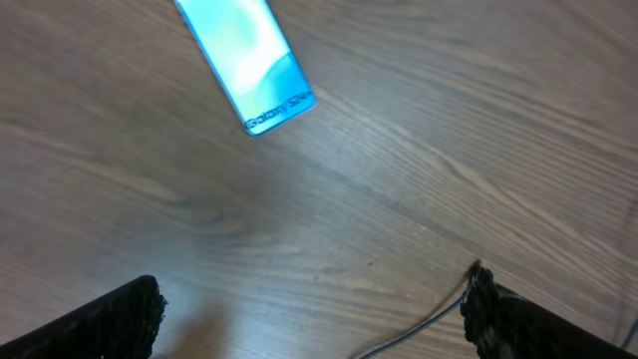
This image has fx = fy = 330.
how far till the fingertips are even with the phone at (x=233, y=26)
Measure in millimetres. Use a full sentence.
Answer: Projected onto the approach axis, the distance from the fingertips to the phone at (x=233, y=26) comes to 264mm.
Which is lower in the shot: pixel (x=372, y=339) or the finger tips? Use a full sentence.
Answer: In the shot, pixel (x=372, y=339) appears lower than the finger tips.
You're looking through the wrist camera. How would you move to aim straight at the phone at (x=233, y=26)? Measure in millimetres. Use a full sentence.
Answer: Centering the claw on the phone at (x=233, y=26) means moving it 81mm to the left and 68mm up.
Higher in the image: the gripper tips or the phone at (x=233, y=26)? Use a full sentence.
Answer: In the image, the phone at (x=233, y=26) appears higher than the gripper tips.
